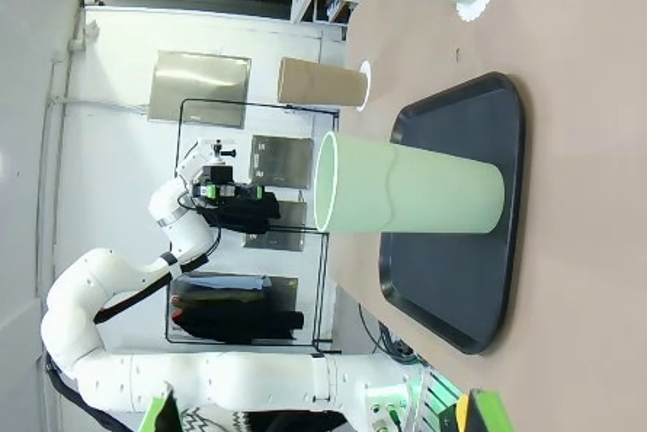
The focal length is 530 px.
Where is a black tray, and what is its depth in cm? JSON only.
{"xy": [447, 280], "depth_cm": 55.9}
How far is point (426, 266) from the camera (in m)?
0.614
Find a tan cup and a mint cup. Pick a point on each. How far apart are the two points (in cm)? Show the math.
Tan cup: at (304, 83), depth ≈ 89.9 cm
Mint cup: at (372, 186), depth ≈ 41.5 cm
Offset across the image ≈ 25.9 cm
Depth offset = 89.9 − 41.5 = 48.4 cm
Distance = √(offset across the image² + depth offset²) = √(25.9² + 48.4²) = 54.9 cm
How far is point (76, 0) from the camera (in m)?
3.796
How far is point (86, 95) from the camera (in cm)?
404.8
